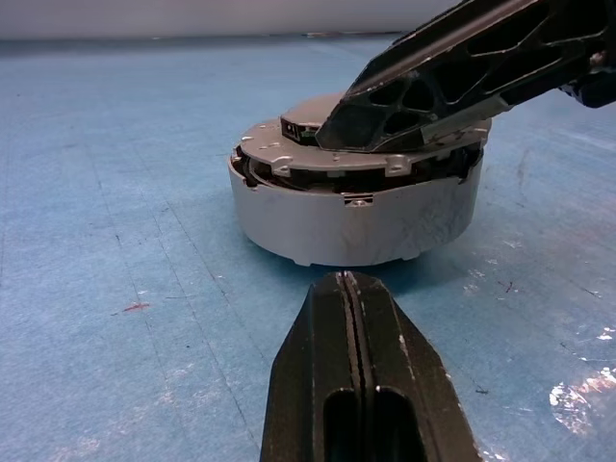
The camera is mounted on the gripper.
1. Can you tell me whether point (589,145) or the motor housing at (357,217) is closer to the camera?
The motor housing at (357,217) is closest.
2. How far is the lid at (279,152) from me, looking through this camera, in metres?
I'd estimate 0.126 metres.
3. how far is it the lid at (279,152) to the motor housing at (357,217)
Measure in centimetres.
Estimated: 3.4 centimetres.
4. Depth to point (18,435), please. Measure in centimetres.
About 9.1 centimetres from the camera.
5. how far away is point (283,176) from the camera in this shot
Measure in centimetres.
Around 12.2 centimetres.
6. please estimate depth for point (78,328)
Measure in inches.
Depth: 4.6 inches.
